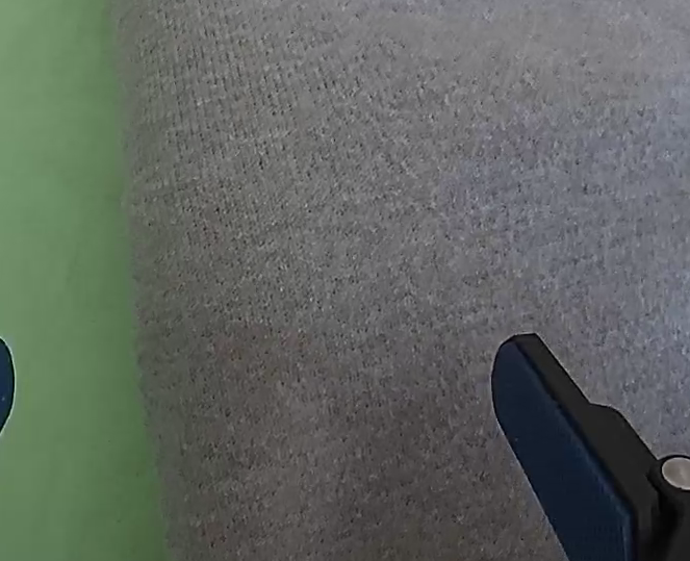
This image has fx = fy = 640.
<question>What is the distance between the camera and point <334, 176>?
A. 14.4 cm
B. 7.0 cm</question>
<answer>A</answer>
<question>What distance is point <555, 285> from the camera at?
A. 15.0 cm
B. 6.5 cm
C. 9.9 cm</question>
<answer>A</answer>
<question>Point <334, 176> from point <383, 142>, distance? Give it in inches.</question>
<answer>0.6 in</answer>
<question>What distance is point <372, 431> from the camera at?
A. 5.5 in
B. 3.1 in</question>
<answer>A</answer>
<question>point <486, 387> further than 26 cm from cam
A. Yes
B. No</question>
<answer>B</answer>
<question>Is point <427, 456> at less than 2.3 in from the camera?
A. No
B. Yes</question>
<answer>A</answer>
